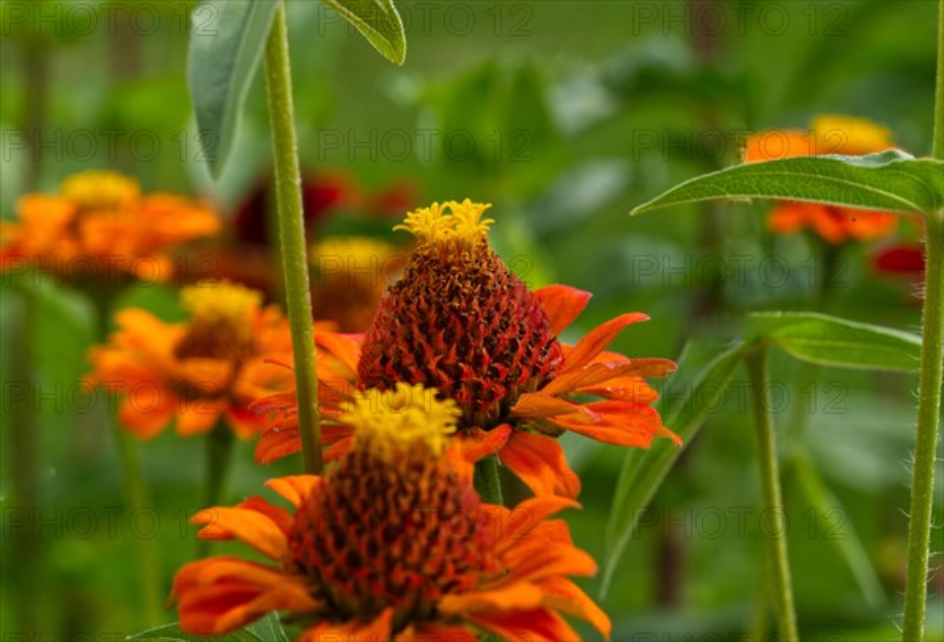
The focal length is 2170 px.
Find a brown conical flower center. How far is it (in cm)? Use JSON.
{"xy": [392, 520], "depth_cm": 27.8}
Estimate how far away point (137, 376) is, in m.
0.44
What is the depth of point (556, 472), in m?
0.29
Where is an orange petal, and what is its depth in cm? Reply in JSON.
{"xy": [235, 594], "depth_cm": 27.2}
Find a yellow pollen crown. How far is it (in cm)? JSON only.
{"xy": [401, 419], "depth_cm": 28.1}
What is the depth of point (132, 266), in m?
0.47
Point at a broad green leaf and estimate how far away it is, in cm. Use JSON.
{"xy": [661, 458], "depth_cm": 32.3}
